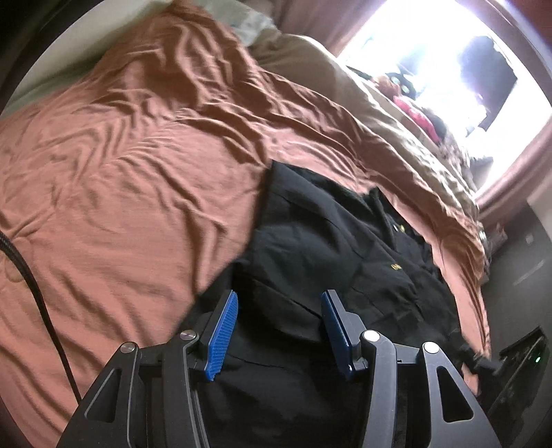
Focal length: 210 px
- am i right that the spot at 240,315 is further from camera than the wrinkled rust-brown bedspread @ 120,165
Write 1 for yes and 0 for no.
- 0
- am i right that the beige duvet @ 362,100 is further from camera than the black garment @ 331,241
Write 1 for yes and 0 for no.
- 1
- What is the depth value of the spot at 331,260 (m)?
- It's 0.25 m away.
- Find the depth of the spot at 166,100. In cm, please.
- I'd estimate 32 cm.
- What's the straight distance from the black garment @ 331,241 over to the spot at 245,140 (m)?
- That's roughly 0.23 m.
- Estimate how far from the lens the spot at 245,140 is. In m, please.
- About 0.35 m.
